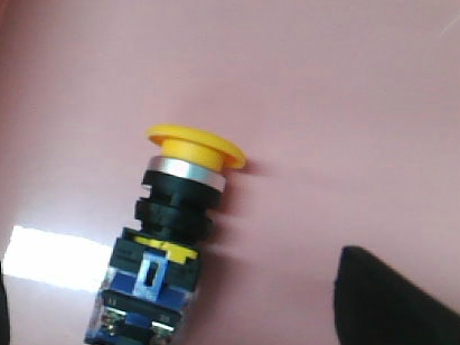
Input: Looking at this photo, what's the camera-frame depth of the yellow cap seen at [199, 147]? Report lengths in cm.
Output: Roughly 20 cm
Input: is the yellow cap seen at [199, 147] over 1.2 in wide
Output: No
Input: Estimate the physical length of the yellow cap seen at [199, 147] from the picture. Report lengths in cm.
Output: Roughly 4 cm
